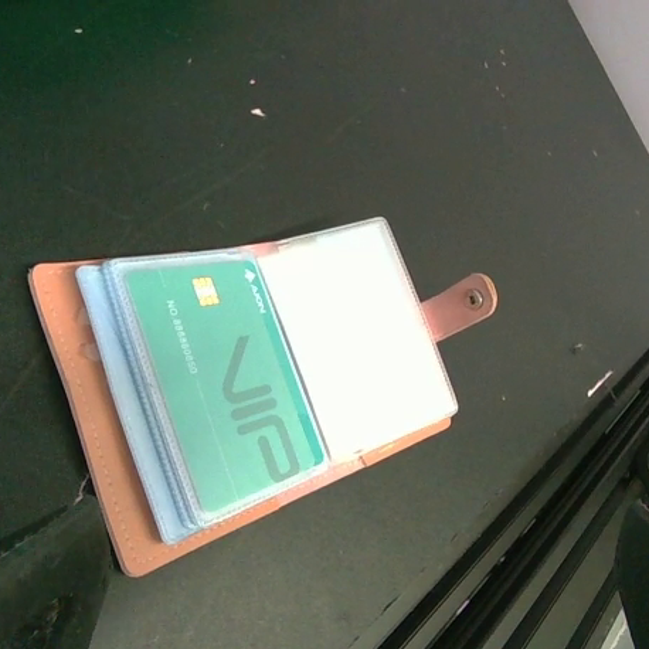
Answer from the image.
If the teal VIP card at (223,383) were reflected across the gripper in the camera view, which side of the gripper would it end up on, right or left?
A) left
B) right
B
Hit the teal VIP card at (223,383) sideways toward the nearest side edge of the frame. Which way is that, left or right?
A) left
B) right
A
